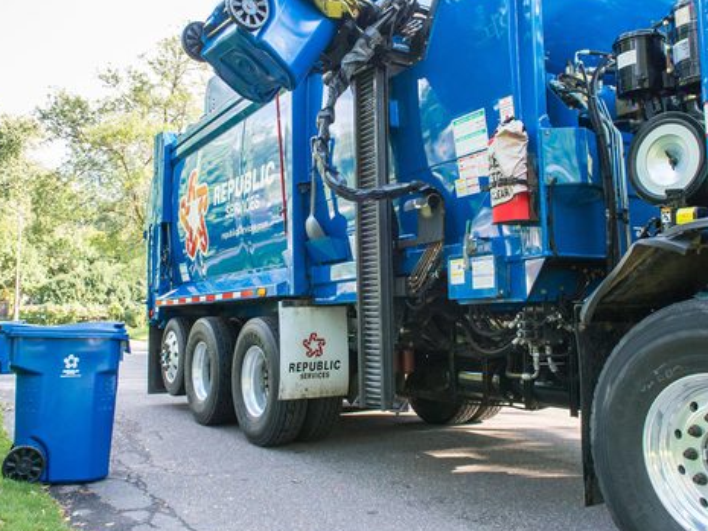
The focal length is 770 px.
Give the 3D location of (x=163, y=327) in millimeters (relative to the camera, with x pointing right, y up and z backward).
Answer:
(-2346, -767, -9526)

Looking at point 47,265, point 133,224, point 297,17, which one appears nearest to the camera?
point 297,17

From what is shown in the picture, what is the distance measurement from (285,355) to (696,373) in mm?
3623

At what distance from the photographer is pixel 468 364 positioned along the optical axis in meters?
5.43

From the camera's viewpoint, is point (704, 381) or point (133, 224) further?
point (133, 224)

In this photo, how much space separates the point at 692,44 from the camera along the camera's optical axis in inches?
130

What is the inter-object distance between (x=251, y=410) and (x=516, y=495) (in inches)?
107

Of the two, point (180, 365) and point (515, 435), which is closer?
point (515, 435)

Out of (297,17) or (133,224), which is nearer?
(297,17)

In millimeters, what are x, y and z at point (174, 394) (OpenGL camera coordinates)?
(-2086, -1499, -9002)

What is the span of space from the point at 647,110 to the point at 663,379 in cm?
145

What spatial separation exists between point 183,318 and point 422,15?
5.16 m

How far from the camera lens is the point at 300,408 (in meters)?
6.32

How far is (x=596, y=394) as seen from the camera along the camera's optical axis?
317cm

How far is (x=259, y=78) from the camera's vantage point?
5251 mm

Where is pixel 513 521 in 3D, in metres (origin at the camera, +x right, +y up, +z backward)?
(0.86, -1.38, -4.22)

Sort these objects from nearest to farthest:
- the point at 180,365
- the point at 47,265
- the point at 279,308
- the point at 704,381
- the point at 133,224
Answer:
the point at 704,381
the point at 279,308
the point at 180,365
the point at 133,224
the point at 47,265

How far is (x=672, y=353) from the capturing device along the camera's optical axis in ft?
9.32

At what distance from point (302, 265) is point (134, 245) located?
2384 cm

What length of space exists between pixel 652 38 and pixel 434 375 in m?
2.98

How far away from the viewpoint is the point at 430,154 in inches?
192

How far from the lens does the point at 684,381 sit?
2.83 m

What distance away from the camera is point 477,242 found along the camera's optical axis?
436cm
